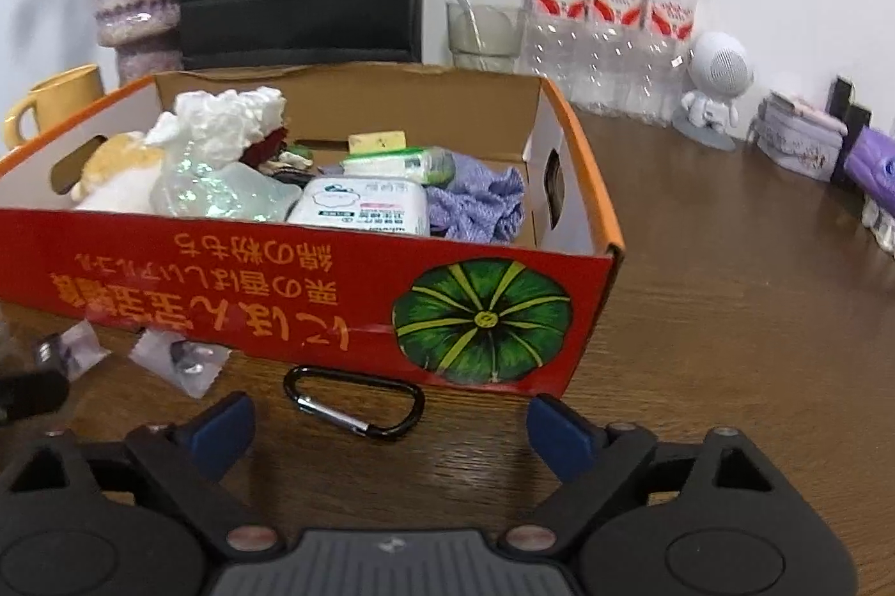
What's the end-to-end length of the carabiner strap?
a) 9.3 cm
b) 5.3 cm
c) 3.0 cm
b
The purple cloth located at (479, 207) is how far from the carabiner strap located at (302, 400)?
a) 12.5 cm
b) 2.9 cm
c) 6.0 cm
a
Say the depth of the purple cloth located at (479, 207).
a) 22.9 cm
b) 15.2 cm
a
